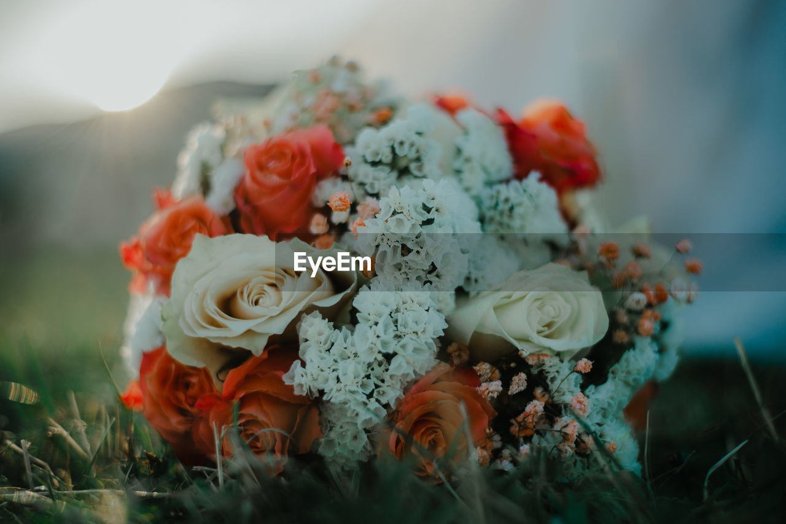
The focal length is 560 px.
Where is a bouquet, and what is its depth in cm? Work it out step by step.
Location: (396, 286)
Edges: (125, 263), (695, 299)
Apparent size = sqrt((695 - 125)**2 + (299 - 263)**2) = 571 px
Real size ~ 25.3 cm
Depth = focal length * real size / apparent size = 560 * 25.3 / 571 = 24.8 cm
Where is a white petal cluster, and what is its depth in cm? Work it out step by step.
Location: (366, 363)
Edges: (320, 451), (420, 292)
Apparent size = sqrt((420 - 320)**2 + (451 - 292)**2) = 188 px
Real size ~ 7.6 cm
Depth = focal length * real size / apparent size = 560 * 7.6 / 188 = 22.6 cm
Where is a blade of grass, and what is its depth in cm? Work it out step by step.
Location: (755, 388)
Edges: (735, 337), (776, 440)
Apparent size = sqrt((776 - 735)**2 + (440 - 337)**2) = 111 px
Real size ~ 5.3 cm
Depth = focal length * real size / apparent size = 560 * 5.3 / 111 = 26.7 cm
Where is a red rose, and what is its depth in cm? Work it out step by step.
Location: (260, 410)
Edges: (194, 426), (312, 402)
Apparent size = sqrt((312 - 194)**2 + (426 - 402)**2) = 120 px
Real size ~ 5.2 cm
Depth = focal length * real size / apparent size = 560 * 5.2 / 120 = 24.3 cm
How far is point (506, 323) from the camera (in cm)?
23.8
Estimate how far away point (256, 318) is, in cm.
23.4
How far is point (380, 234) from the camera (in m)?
0.226
